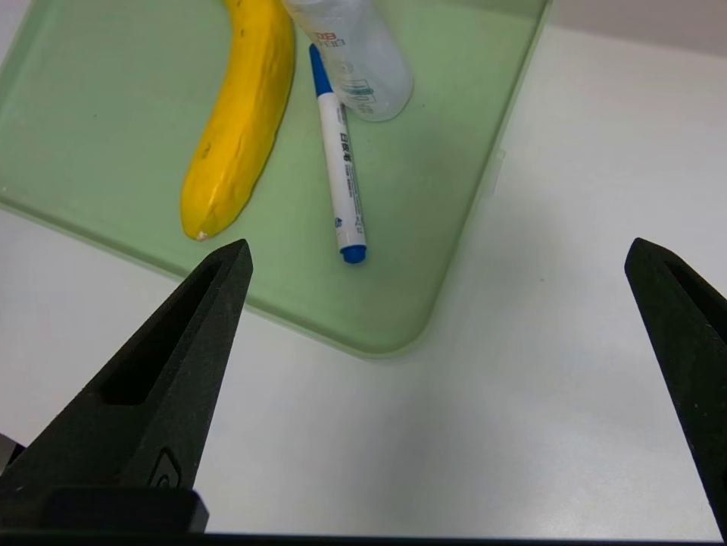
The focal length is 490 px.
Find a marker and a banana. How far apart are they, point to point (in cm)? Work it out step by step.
Marker: at (345, 198), depth ≈ 28.9 cm
Banana: at (237, 141), depth ≈ 29.1 cm
Offset across the image ≈ 7.3 cm
Depth offset = 29.1 − 28.9 = 0.2 cm
Straight-line distance = √(offset across the image² + depth offset²) = √(7.3² + 0.2²) = 7.3 cm
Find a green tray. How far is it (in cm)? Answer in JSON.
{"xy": [92, 118], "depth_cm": 36.0}
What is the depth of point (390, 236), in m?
0.296
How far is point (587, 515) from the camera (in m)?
0.250
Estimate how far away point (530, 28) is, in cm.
30.0
